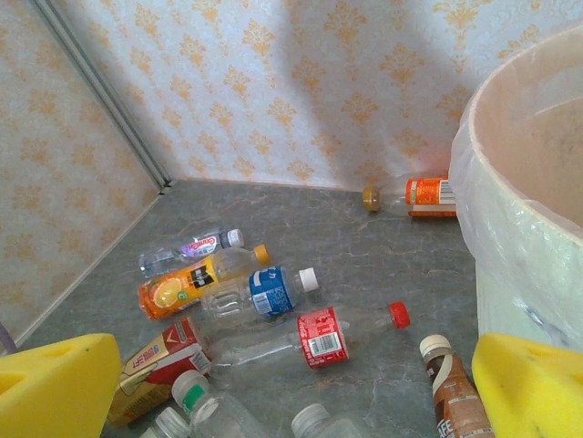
Query: Tell me if the white label at (324,344) is further right than the fingers.
Result: Yes
Query: Tell me if the blue label at (271,301) is further right than the fingers.
Result: No
Query: Compute the depth of the white label at (324,344) in camera coordinates. Report lengths in mm. Roughly is fine.
Result: 398 millimeters
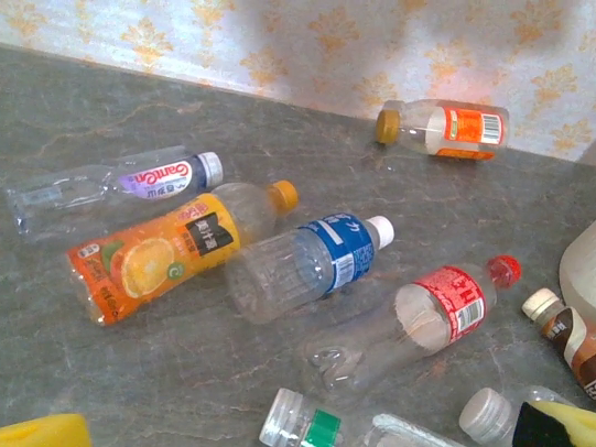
Query: Tell me if the purple label at (160,182) is further right than the fingers.
Result: No
Query: Tell me if the orange juice bottle at (126,269) is further right than the fingers.
Result: No
Query: Compute the depth of the orange juice bottle at (126,269) in camera coordinates. Report lengths in mm. Roughly is fine.
Result: 310 millimeters
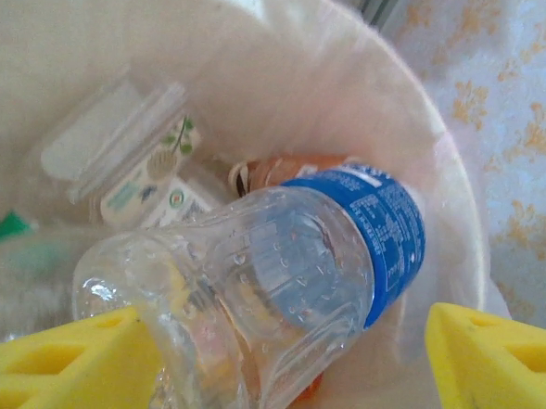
Query: Compute the depth of the bin at (285,70) in camera coordinates. Report lengths in mm. Roughly is fine.
Result: 232 millimeters
